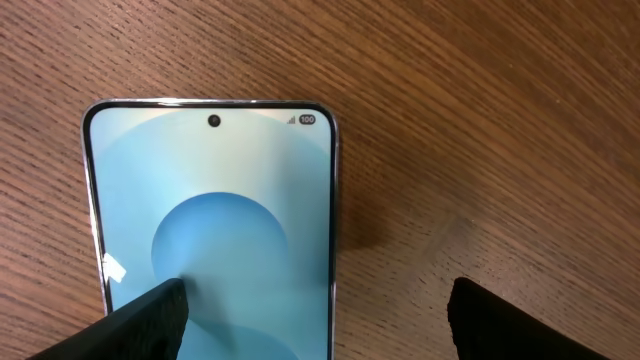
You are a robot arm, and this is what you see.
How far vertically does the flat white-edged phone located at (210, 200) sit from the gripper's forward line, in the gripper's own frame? Up by 2.6 centimetres
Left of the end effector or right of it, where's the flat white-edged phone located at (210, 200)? Left
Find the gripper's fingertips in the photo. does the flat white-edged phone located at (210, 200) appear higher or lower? Higher
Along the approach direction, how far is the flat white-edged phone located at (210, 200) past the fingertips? 1.1 centimetres
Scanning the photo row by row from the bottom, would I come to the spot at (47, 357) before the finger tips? Yes
